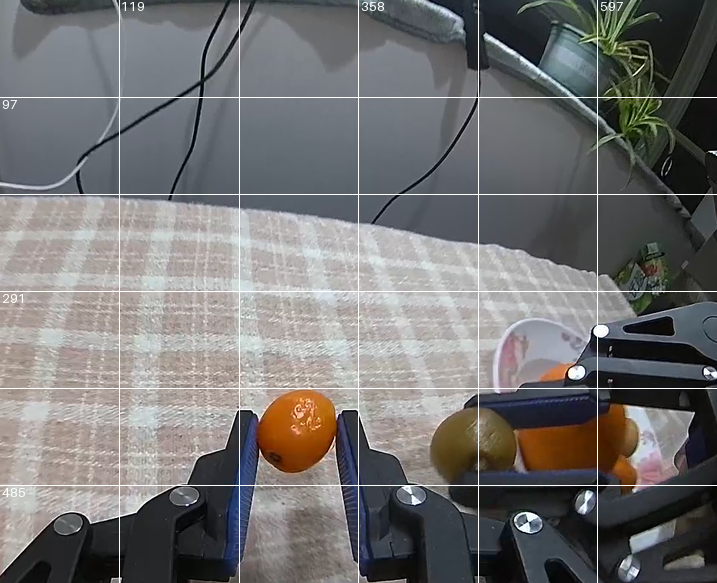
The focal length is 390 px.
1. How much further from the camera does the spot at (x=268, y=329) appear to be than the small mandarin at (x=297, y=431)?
8.3 centimeters
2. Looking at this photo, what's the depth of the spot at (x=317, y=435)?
11.3 centimeters
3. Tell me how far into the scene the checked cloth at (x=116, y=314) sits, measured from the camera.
16.0 centimeters
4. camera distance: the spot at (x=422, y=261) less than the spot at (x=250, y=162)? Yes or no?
yes
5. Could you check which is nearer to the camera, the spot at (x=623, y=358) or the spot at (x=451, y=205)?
the spot at (x=623, y=358)
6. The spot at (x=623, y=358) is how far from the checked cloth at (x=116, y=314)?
23.6 centimeters
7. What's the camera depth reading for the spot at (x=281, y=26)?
30.0 centimeters
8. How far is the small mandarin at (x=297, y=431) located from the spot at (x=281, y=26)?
35.4 centimeters
